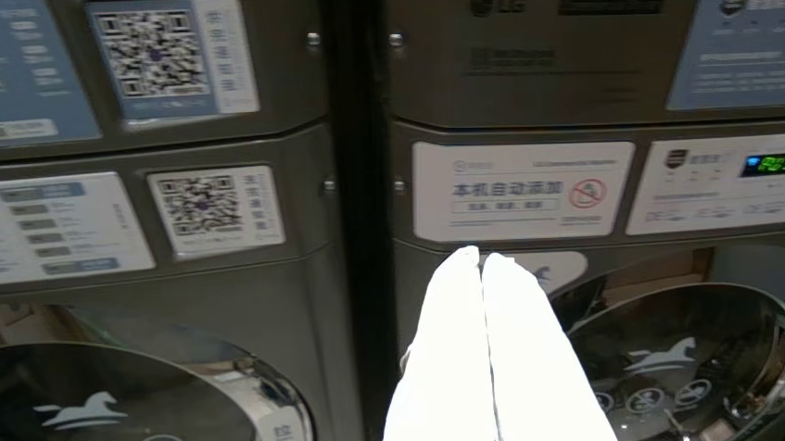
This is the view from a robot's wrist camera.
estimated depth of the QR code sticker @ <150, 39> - 43.1 centimetres
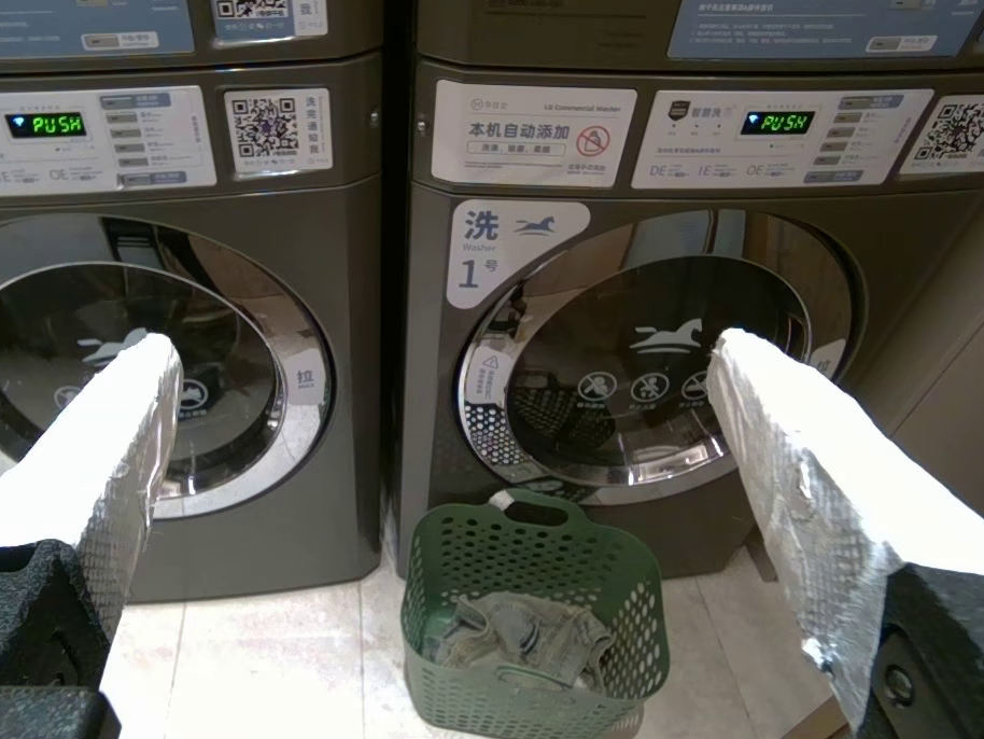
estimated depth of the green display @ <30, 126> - 66.9 centimetres
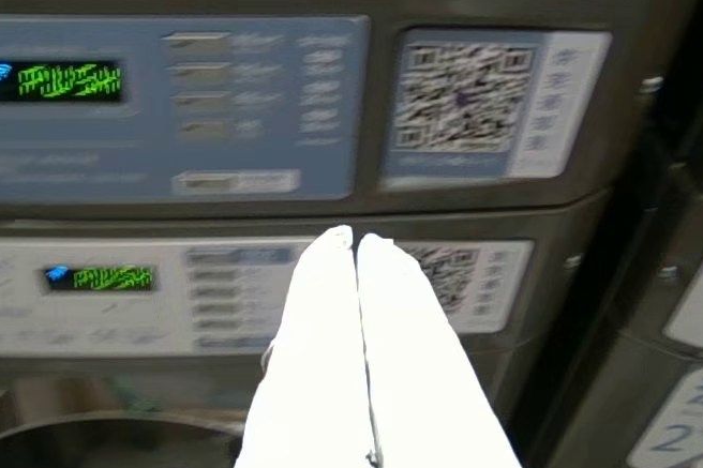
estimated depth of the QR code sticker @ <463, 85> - 35.8 centimetres
